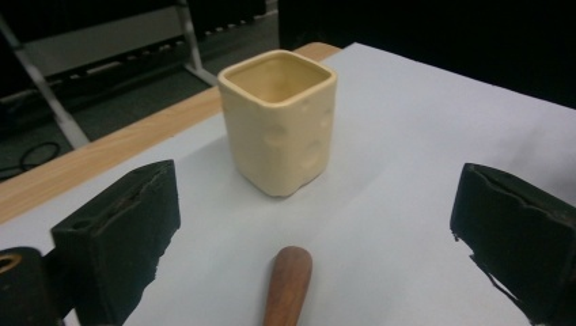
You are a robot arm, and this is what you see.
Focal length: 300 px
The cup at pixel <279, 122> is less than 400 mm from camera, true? Yes.
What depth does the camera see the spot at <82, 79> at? 179.2 cm.
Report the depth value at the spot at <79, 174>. 34.7 cm.
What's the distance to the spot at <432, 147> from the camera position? 34.6 cm.
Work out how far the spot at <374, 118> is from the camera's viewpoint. 39.0 cm.
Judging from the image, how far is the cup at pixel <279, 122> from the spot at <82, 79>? 206.7 cm.
